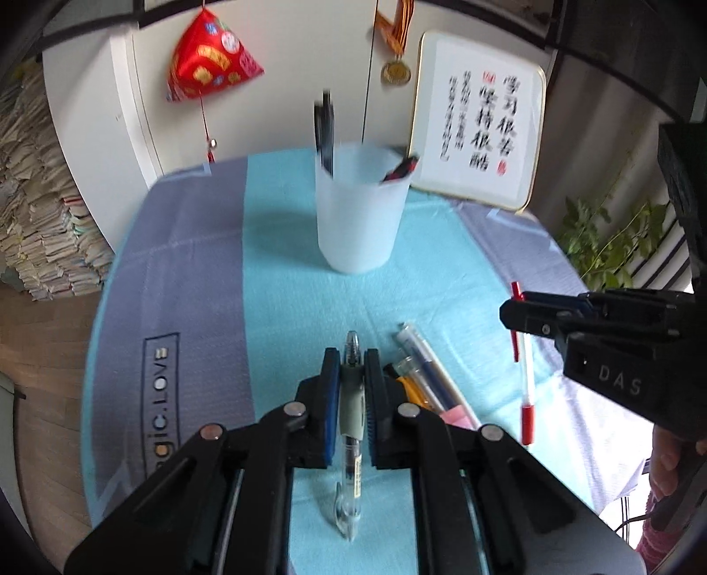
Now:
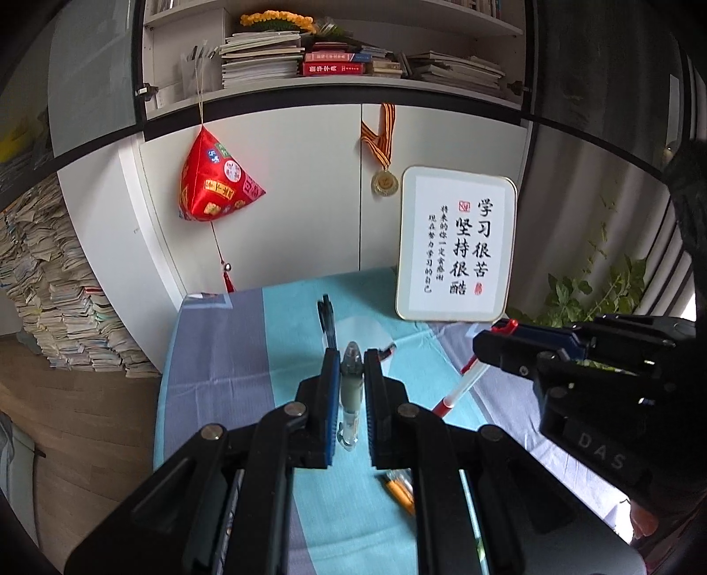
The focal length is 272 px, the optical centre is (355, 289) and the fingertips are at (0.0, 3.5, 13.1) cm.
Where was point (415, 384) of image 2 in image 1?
[432, 258]
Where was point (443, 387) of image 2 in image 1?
[465, 264]
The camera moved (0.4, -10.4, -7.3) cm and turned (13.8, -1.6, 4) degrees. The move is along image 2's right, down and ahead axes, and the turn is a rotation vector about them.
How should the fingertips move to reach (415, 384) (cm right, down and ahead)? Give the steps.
In image 1: (432, 258)
Lens distortion: too large to triangulate
Estimated depth ≈ 34.4 cm
Right of the camera ≈ 8.1 cm
Down from the camera ≈ 12.9 cm
From the fingertips = (right, down, depth) - fingertips = (8.1, 12.9, 34.4) - (0.0, 3.5, 13.1) = (8.1, 9.4, 21.3) cm
If I closed now, would that point be between the fingertips? no
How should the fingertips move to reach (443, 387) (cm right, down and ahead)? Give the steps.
In image 1: (465, 264)
Lens distortion: too large to triangulate
Estimated depth ≈ 33.9 cm
Right of the camera ≈ 12.0 cm
Down from the camera ≈ 13.4 cm
From the fingertips = (right, down, depth) - fingertips = (12.0, 13.4, 33.9) - (0.0, 3.5, 13.1) = (12.0, 9.9, 20.8) cm
If I closed now, would that point be between the fingertips? no
